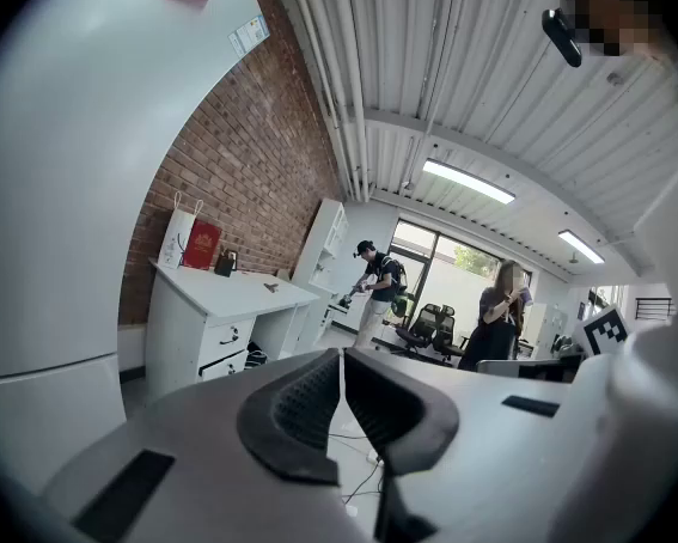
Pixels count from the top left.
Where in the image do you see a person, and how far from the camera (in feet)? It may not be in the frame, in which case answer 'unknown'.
x=377, y=285, 7 feet

